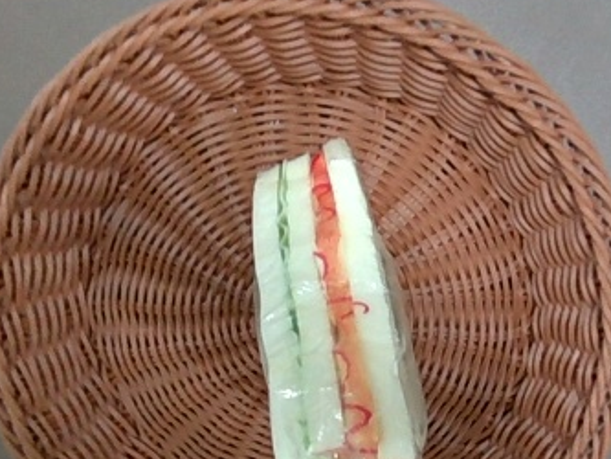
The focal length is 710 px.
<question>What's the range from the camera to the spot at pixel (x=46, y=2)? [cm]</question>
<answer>36.3 cm</answer>
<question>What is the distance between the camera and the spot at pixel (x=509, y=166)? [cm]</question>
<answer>31.4 cm</answer>
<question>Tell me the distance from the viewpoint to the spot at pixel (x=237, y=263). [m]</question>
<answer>0.344 m</answer>
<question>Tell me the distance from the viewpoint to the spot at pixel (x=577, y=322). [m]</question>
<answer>0.305 m</answer>
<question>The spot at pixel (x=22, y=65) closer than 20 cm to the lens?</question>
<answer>no</answer>
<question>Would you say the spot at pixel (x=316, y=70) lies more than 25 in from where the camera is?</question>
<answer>no</answer>
